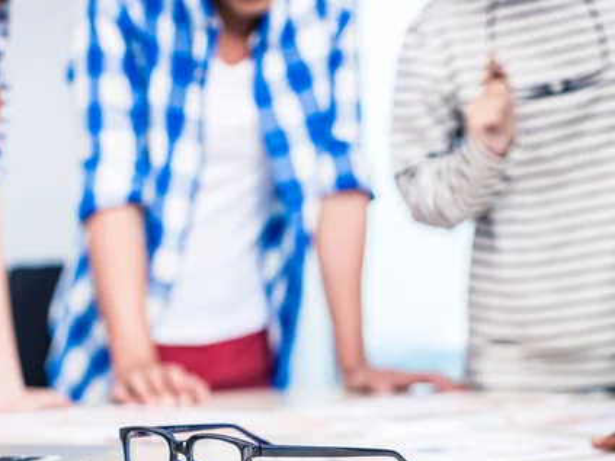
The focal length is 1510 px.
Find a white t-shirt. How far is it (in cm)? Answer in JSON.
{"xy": [223, 221], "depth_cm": 203.2}
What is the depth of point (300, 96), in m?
2.017
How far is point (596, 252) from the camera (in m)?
1.718
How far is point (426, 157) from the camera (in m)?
1.803
